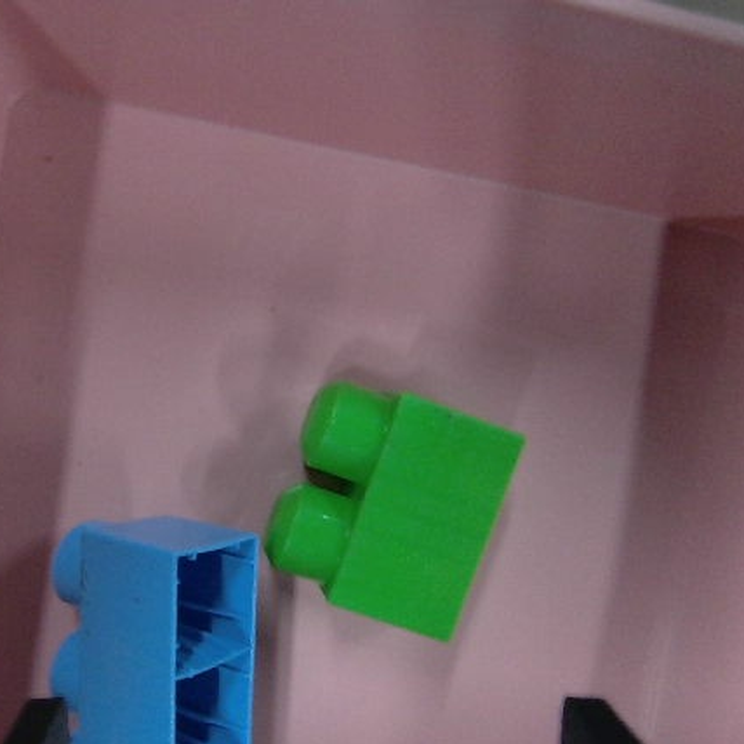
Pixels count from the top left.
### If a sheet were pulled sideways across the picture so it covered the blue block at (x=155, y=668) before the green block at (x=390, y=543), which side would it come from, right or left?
Left.

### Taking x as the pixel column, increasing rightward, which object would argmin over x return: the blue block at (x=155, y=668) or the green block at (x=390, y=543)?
The blue block.

